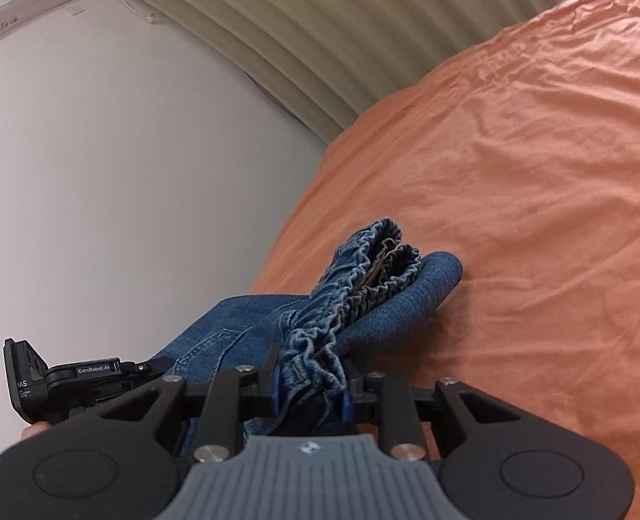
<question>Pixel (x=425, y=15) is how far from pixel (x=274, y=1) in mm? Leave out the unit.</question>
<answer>671</answer>
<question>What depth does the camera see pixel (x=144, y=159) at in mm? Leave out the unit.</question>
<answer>1071</answer>
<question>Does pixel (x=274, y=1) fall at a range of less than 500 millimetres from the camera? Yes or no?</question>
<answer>no</answer>
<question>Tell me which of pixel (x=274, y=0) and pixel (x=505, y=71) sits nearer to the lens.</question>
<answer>pixel (x=505, y=71)</answer>
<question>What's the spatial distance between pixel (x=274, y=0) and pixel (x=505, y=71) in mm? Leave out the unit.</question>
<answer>1226</answer>
